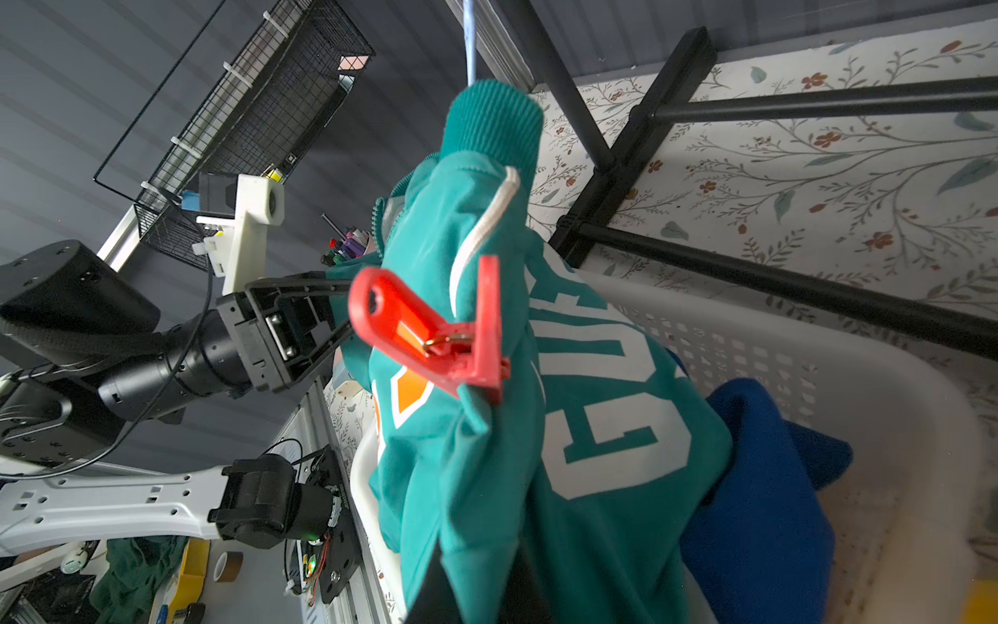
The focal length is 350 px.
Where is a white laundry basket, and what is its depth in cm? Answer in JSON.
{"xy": [843, 384], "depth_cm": 16.5}
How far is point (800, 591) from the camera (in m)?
0.14
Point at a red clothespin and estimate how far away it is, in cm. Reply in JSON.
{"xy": [448, 352], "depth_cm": 7.8}
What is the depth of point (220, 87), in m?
0.51
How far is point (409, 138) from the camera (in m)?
0.68
